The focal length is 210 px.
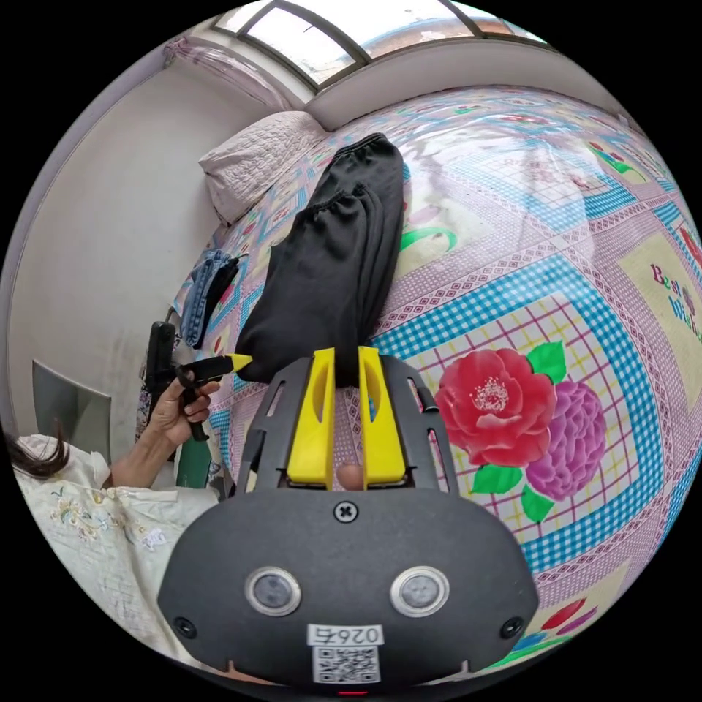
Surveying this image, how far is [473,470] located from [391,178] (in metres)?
0.474

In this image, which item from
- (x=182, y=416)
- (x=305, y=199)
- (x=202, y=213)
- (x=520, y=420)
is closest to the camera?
(x=520, y=420)

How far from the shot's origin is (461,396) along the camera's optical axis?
163 millimetres

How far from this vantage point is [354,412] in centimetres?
22.2

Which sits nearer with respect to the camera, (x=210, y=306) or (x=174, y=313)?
(x=210, y=306)

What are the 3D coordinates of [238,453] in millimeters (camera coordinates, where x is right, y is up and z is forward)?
(-208, -177, 328)

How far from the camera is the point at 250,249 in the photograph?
0.691 metres

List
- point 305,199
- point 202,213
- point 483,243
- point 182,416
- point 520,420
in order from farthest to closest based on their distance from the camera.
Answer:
point 202,213 > point 305,199 > point 182,416 > point 483,243 > point 520,420

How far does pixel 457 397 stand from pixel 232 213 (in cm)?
189.3

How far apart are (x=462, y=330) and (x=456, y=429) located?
9.3 cm

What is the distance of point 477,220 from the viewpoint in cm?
20.5

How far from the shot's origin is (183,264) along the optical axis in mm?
1368

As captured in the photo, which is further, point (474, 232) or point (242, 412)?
point (242, 412)

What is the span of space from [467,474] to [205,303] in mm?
884

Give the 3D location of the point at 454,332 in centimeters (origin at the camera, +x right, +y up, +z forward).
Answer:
(10.2, 2.6, 18.5)

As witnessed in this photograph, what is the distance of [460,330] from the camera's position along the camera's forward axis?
0.182 meters

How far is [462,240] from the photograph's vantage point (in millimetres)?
210

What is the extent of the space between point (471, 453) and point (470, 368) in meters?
0.074

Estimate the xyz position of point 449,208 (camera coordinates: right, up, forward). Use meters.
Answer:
(0.146, 0.220, 0.234)

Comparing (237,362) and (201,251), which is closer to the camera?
(237,362)

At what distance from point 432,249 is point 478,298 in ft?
0.322

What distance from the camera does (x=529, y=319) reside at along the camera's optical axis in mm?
143

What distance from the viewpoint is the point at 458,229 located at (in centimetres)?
21.8
